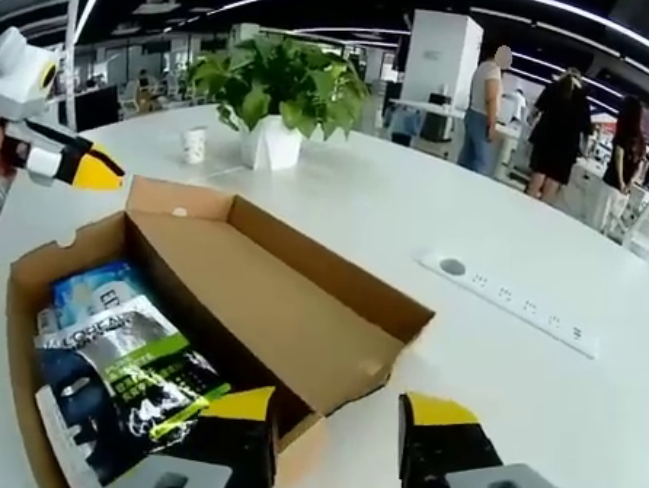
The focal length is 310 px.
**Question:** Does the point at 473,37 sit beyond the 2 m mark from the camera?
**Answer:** yep

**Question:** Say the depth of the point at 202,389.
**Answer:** roughly 0.17 m

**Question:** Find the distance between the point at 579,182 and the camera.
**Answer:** roughly 2.03 m

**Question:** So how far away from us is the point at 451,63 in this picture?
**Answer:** roughly 4.42 m

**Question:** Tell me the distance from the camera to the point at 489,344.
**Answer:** roughly 0.29 m

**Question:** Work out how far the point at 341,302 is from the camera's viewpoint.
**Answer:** roughly 0.31 m

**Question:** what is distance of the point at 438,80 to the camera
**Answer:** roughly 4.67 m

